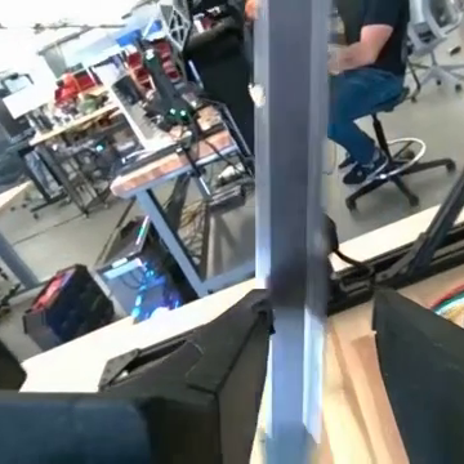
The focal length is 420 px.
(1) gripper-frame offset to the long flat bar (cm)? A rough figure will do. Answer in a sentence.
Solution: The long flat bar is 1 centimetre to the left, 2 centimetres up and 0 centimetres forward.
